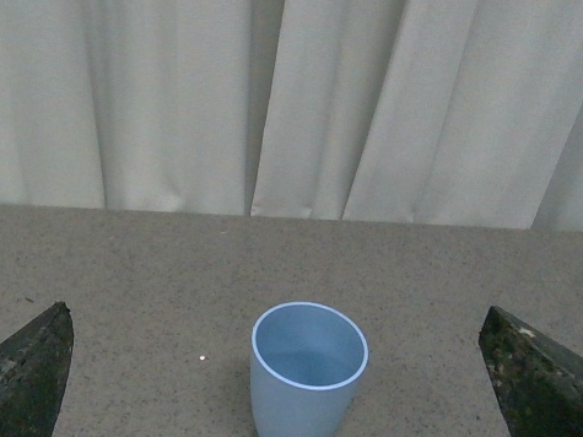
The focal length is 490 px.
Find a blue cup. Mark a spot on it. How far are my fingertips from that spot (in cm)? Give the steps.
Where the fingertips would meet: pixel (276, 321), depth ≈ 10.2 cm
Blue cup: pixel (308, 362), depth ≈ 39.1 cm
Ahead = object depth − fingertip depth = 39.1 − 10.2 = 28.9 cm
Right of the fingertips ≈ 5.5 cm
Down from the fingertips ≈ 8.5 cm
Straight-line distance = √(ahead² + right² + down²) = √(28.9² + 5.5² + 8.5²) = 30.6 cm
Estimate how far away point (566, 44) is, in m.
0.541
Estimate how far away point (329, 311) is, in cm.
35.9
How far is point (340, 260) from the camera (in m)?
0.592
